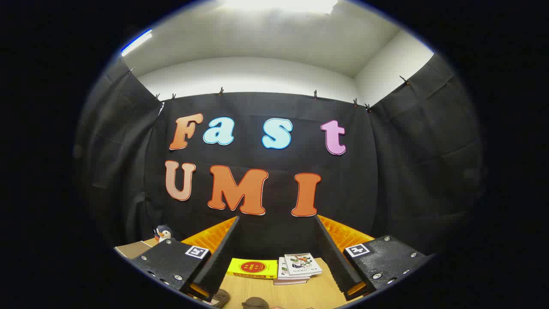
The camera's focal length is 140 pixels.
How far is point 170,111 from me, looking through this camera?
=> Roughly 1042 millimeters from the viewpoint.
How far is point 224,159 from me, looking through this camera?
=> Roughly 895 millimeters from the viewpoint.
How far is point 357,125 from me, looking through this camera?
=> Roughly 935 millimeters from the viewpoint.
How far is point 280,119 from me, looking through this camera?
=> Roughly 976 millimeters from the viewpoint.
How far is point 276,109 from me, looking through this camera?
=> Roughly 1017 millimeters from the viewpoint.
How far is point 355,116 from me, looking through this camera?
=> Roughly 957 millimeters from the viewpoint.
